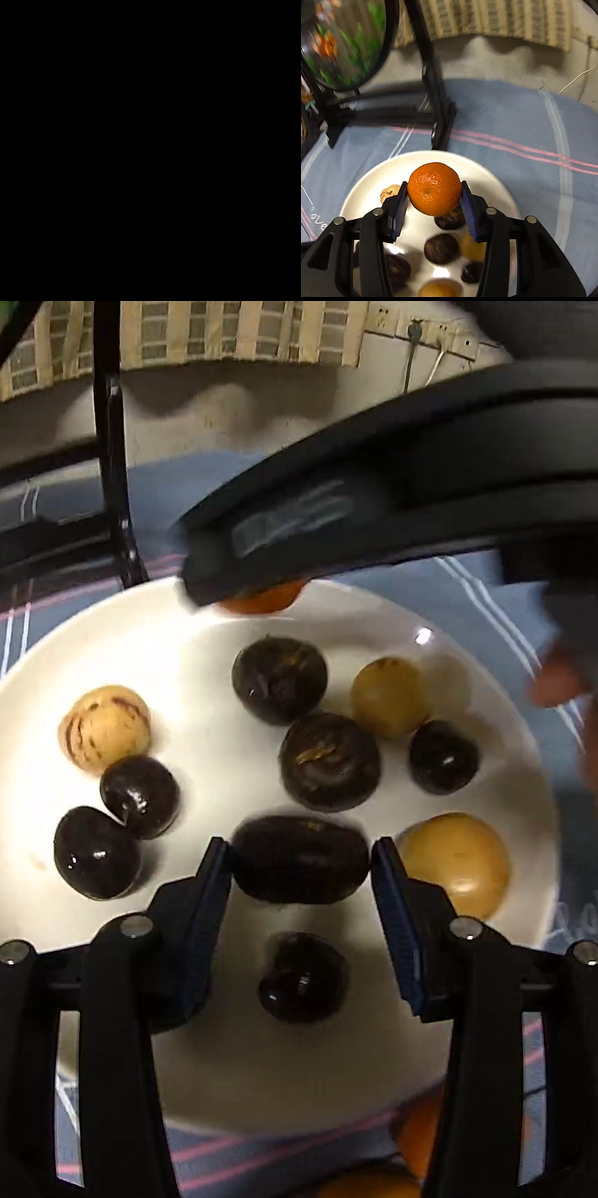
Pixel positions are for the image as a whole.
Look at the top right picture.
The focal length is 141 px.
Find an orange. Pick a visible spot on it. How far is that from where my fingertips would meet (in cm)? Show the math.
Where the fingertips would meet: pixel (436, 188), depth ≈ 12.9 cm
Orange: pixel (434, 188), depth ≈ 9.7 cm
Forward = object depth - fingertip depth = 9.7 - 12.9 = -3.2 cm
Right of the fingertips ≈ -0.2 cm
Down from the fingertips ≈ -0.8 cm
Distance = √(forward² + right² + down²) = √((-3.2)² + (-0.2)² + (-0.8)²) = 3.3 cm
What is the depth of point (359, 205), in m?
0.193
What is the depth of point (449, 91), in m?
0.334
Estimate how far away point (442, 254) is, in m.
0.123
